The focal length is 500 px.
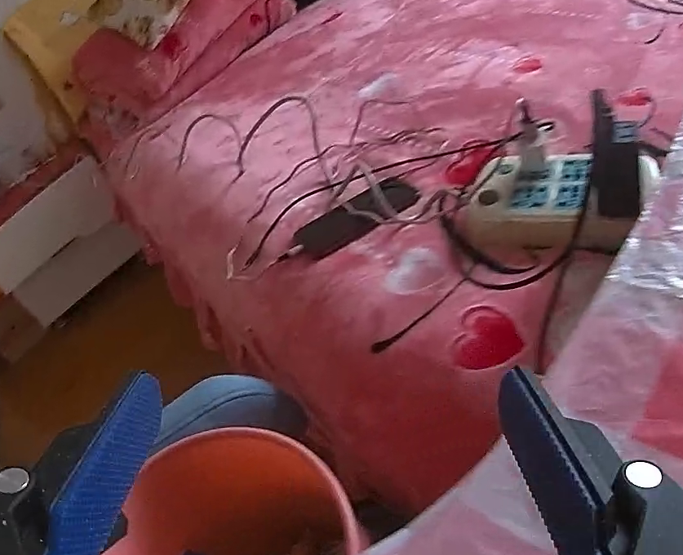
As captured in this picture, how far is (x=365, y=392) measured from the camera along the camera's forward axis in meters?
0.39

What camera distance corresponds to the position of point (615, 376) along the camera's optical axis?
0.630 feet

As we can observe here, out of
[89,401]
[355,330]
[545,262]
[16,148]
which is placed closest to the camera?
[545,262]

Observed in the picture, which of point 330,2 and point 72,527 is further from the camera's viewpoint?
point 330,2

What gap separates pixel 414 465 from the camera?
0.34 metres

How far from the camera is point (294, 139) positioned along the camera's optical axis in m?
0.78

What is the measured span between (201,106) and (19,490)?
1267 mm

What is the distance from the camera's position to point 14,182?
5.266ft

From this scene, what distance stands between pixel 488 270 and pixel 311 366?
7.06 inches

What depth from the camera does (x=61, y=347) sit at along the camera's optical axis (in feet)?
5.02

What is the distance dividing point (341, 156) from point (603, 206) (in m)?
0.39

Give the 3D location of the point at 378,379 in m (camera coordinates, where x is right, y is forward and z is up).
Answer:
(0.028, 0.380, -0.079)

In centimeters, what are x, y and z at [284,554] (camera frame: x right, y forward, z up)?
(-5.1, 40.8, -25.4)

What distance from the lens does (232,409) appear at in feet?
1.43

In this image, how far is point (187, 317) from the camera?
1.38 m

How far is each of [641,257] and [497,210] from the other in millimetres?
196

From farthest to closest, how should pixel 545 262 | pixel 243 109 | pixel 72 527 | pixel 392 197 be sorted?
1. pixel 243 109
2. pixel 392 197
3. pixel 545 262
4. pixel 72 527

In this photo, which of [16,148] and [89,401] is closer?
[89,401]

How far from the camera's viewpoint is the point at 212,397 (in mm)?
436

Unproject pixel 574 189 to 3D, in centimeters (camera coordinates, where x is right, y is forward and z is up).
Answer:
(20.0, 39.3, 7.2)

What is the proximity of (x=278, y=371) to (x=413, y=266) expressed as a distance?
0.18 metres

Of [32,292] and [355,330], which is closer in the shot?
[355,330]

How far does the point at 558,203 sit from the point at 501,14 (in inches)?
25.86
